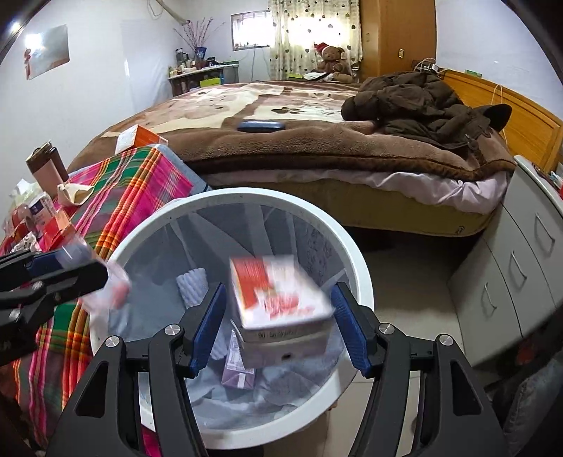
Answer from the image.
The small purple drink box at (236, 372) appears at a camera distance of twenty centimetres.
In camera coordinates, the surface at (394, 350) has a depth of six centimetres.
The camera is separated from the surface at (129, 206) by twenty-five centimetres.
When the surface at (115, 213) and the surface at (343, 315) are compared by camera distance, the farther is the surface at (115, 213).
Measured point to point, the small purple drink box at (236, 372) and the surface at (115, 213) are twenty-five centimetres apart.
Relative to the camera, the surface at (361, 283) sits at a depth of fourteen centimetres.
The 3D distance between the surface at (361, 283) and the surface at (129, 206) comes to thirty centimetres.
